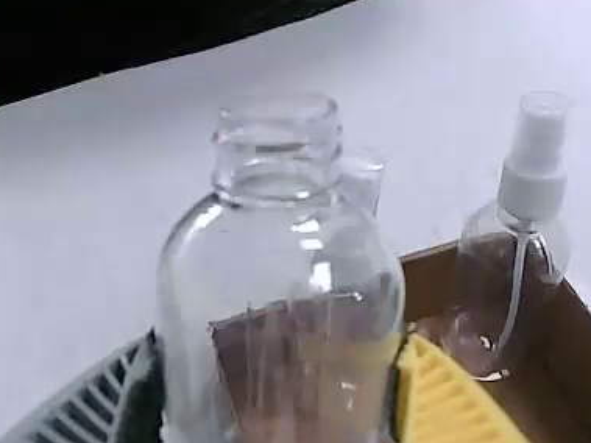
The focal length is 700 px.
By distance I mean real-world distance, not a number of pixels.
Give an estimate of the distance between the point at x=159, y=236 and the point at x=84, y=279.
4.9 cm.

Looking at this photo, what's the depth of the point at x=147, y=191?
42.8 cm.

Out of the point at x=468, y=279 and the point at x=287, y=69, which is closer in?
The point at x=468, y=279.

